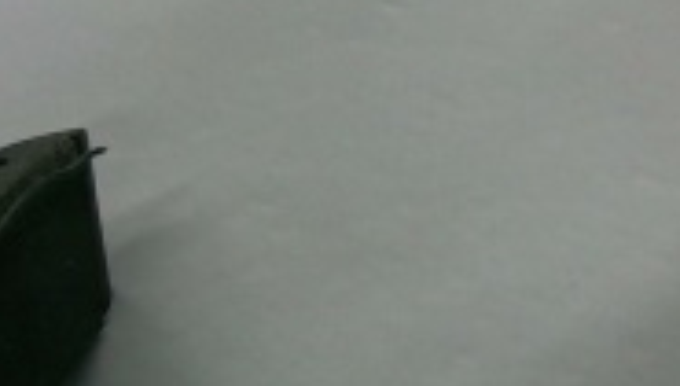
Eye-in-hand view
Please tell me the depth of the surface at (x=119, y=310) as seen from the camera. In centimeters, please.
10.1
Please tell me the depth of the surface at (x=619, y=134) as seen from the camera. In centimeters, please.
10.2
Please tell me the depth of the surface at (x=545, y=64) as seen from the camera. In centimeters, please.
10.7
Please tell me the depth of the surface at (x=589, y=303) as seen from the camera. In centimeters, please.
9.5
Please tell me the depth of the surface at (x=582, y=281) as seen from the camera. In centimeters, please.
9.6
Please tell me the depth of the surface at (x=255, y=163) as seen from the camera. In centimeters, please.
10.6
